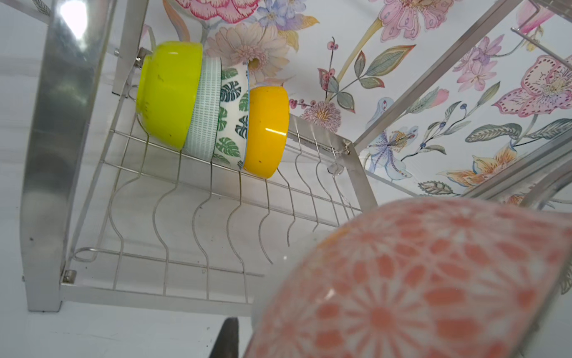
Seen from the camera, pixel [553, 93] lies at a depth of 59 centimeters.
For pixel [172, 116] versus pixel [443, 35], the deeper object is pixel [443, 35].
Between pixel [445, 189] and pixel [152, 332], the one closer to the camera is pixel [152, 332].
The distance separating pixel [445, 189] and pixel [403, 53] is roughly 41 centimeters.
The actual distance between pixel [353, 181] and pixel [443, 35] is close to 27 centimeters.
